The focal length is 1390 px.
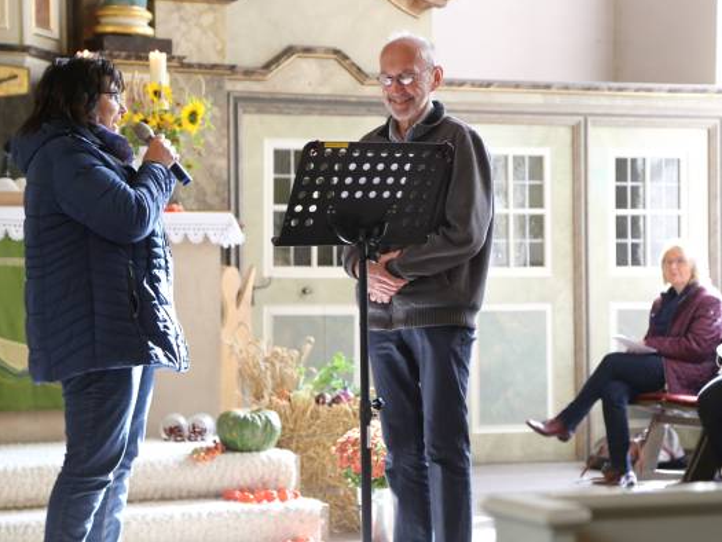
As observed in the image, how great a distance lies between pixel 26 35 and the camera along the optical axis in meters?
7.00

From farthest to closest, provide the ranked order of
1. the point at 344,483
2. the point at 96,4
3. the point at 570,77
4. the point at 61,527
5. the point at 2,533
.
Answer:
the point at 570,77, the point at 96,4, the point at 344,483, the point at 2,533, the point at 61,527

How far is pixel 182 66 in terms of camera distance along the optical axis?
7299 mm

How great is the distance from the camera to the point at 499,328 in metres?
8.13

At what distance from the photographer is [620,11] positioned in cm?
922

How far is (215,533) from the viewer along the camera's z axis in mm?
4907

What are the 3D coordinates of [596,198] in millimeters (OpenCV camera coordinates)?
(1401, -430, 8266)

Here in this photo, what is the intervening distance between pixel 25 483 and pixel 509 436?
377 centimetres

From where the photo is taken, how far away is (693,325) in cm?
699

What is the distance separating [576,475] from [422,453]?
3972mm

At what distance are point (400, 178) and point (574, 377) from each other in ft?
16.3

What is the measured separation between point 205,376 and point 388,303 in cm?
221

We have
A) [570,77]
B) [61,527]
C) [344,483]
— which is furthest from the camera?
[570,77]

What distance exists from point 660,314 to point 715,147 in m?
1.62

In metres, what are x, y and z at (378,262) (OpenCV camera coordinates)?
(0.05, -0.02, 3.69)

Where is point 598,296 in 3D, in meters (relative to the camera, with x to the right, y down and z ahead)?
(1.41, 0.15, 8.24)

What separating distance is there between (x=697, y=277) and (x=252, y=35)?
2.73m

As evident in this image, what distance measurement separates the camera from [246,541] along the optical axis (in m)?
4.96

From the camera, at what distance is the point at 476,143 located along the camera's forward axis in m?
3.73

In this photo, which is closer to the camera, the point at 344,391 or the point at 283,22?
the point at 344,391

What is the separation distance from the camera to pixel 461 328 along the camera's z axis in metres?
3.67

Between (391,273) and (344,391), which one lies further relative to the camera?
(344,391)

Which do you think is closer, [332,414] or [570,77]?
[332,414]
